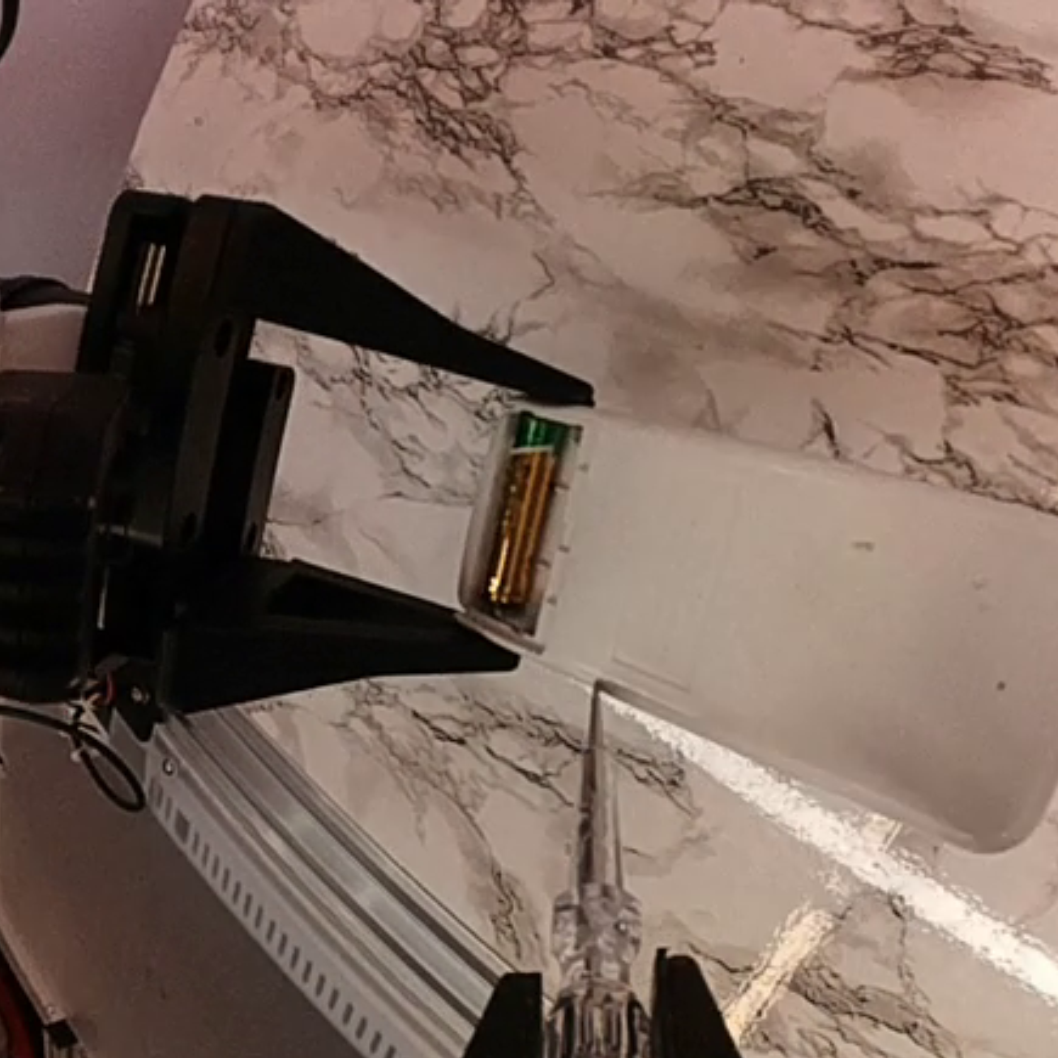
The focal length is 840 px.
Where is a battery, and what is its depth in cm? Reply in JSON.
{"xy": [541, 439], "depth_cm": 17.8}
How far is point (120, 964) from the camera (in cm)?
53.4
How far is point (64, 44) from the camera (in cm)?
44.6
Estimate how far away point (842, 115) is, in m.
0.239
